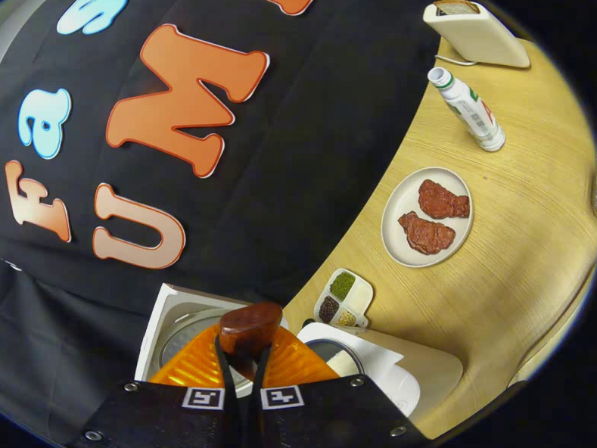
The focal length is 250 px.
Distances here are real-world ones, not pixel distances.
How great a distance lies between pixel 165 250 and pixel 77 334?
535 mm

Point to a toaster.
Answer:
(476,34)

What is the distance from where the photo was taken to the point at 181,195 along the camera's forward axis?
56.1cm

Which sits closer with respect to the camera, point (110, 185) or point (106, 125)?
point (106, 125)

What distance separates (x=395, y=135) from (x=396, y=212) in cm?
28.0

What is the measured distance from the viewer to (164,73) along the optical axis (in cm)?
37.9

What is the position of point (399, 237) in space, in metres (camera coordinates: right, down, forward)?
(0.213, 0.032, 0.474)

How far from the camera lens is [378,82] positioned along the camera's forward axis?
1.683 ft

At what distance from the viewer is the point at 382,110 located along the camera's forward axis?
1.842 feet

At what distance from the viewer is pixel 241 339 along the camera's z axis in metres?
0.100

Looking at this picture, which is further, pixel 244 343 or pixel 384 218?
pixel 384 218

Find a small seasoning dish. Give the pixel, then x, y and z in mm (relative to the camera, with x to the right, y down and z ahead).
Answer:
(343, 297), at (117, 200, 559)

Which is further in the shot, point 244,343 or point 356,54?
point 356,54

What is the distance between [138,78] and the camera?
1.195 feet

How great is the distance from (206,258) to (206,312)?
0.455 meters

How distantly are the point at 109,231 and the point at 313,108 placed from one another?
0.691 meters

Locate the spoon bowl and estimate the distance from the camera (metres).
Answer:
[249,325], 0.101 metres

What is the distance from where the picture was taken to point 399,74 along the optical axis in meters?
0.506

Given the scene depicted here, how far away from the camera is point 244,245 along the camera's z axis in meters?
0.694

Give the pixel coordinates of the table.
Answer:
[517, 276]

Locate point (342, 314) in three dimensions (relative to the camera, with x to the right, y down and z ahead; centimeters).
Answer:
(11.5, 24.1, 54.0)

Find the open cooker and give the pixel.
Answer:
(381, 378)

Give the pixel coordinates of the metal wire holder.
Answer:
(596,197)
